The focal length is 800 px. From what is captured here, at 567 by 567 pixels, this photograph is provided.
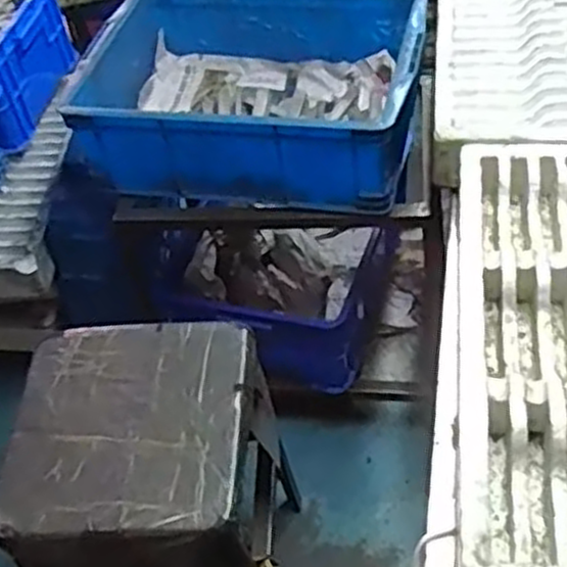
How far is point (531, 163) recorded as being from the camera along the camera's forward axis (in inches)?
37.00

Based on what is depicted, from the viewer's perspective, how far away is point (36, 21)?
1.473 metres

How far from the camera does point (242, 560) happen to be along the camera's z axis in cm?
87.8

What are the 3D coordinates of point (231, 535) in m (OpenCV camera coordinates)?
(-0.055, 0.266, 0.868)

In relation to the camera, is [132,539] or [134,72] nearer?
[132,539]

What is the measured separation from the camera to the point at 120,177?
3.982ft

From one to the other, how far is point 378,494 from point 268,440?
38.1 centimetres

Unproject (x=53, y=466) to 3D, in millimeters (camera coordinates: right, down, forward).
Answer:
(-261, 206, 930)

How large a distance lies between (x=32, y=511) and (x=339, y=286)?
789 mm

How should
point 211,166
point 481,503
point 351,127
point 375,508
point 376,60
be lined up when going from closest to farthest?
point 481,503 < point 351,127 < point 211,166 < point 376,60 < point 375,508

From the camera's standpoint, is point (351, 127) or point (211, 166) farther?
point (211, 166)

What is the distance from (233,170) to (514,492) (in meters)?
0.630

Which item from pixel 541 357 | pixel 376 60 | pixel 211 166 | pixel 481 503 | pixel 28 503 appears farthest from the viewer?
pixel 376 60

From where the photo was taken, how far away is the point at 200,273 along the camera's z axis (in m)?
1.409

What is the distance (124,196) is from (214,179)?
0.158 m

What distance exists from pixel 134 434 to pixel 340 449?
62.6cm

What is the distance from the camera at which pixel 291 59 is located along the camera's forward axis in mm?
1328

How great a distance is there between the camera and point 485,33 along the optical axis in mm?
1167

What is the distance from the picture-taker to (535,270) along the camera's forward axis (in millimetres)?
834

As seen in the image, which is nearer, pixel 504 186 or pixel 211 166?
pixel 504 186

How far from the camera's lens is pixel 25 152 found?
4.874ft

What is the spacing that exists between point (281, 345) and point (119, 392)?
429mm

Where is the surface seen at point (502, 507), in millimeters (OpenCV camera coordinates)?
(198, 201, 733)
